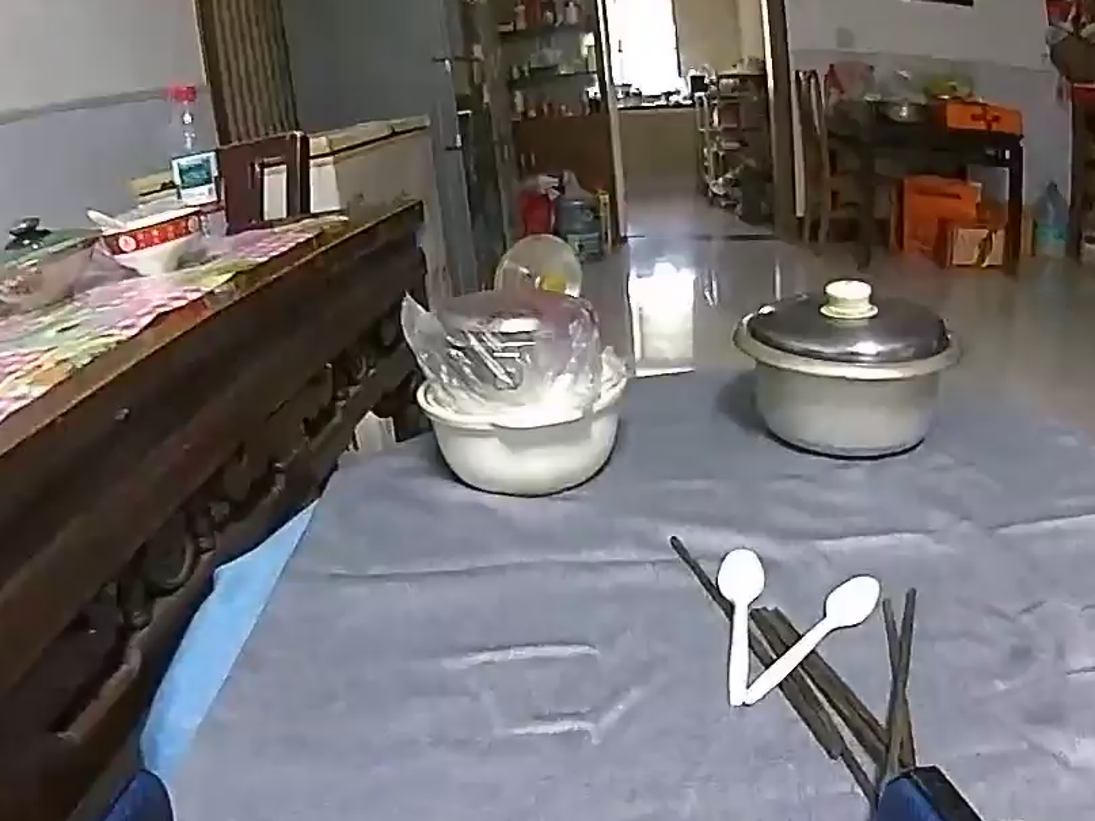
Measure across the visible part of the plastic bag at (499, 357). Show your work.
True span: about 15.1 cm
Edge pixels: (420, 366), (601, 346)
Span in the image = sqrt((601 - 420)^2 + (366 - 346)^2) = 182 px
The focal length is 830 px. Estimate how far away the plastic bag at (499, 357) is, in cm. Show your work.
Depth = focal length * true span / span in the image = 830 * 15.1 / 182 = 68.9 cm
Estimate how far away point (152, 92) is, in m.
1.991
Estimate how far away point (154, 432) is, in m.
0.546
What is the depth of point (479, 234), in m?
3.172
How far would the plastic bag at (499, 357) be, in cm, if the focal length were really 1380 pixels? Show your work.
Depth = focal length * true span / span in the image = 1380 * 15.1 / 182 = 114.5 cm
